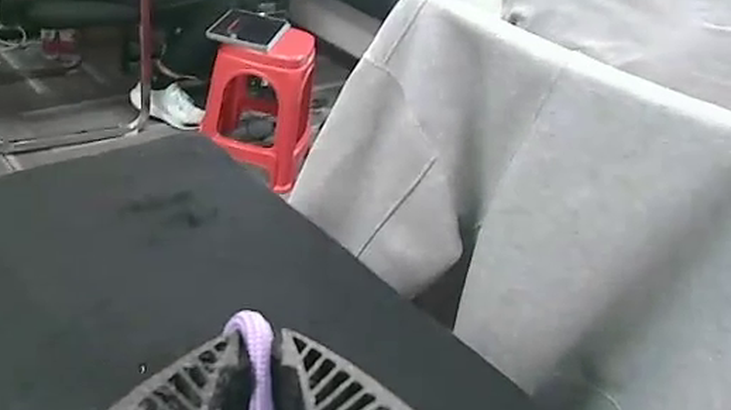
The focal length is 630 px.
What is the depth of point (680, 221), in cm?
58.3
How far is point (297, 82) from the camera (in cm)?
185.4
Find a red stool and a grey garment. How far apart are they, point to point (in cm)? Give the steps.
Red stool: at (287, 65), depth ≈ 184.4 cm
Grey garment: at (597, 189), depth ≈ 60.3 cm
Gap across the image ≈ 54.2 cm
Depth gap = 184.4 − 60.3 = 124.1 cm
Straight-line distance = √(gap across the image² + depth gap²) = √(54.2² + 124.1²) = 135.4 cm
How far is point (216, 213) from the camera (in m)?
0.731
